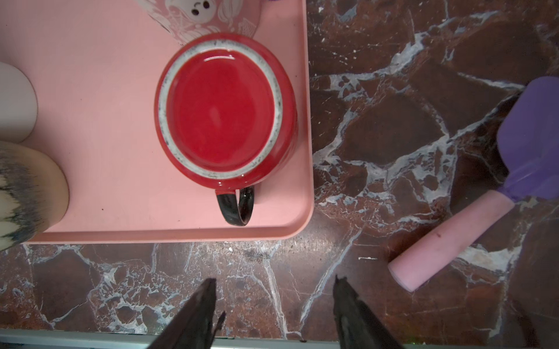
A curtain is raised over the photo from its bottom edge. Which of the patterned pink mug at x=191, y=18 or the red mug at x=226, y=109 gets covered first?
the red mug
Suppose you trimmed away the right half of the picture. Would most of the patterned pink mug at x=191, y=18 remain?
yes
